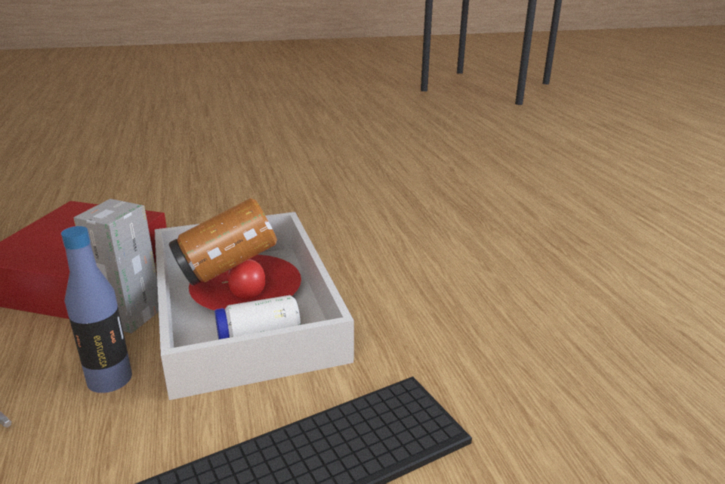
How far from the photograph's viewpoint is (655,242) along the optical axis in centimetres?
122.4

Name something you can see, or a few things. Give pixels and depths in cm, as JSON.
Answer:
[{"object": "box", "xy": [124, 258], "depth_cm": 88.6}, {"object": "bottle", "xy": [94, 317], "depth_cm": 76.0}]

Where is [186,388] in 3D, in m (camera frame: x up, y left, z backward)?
(-0.197, 0.237, -0.803)

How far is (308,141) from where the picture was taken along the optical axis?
178.4cm

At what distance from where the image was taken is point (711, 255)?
3.865 ft

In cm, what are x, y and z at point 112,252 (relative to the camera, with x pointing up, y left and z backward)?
(-1.6, 36.3, -86.7)

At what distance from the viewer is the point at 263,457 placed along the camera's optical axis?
700 mm

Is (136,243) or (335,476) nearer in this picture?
(335,476)

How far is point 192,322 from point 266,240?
0.18 meters

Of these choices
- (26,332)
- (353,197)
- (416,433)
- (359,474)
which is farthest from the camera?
(353,197)

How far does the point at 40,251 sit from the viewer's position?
1.00 meters

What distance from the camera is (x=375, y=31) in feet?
11.46

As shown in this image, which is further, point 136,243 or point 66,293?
point 136,243

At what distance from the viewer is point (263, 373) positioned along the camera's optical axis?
0.83 meters

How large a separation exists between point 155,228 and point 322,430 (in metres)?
0.57

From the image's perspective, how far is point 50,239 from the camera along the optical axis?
1.03 meters

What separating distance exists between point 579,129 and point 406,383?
138.3 cm

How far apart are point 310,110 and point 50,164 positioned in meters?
0.85
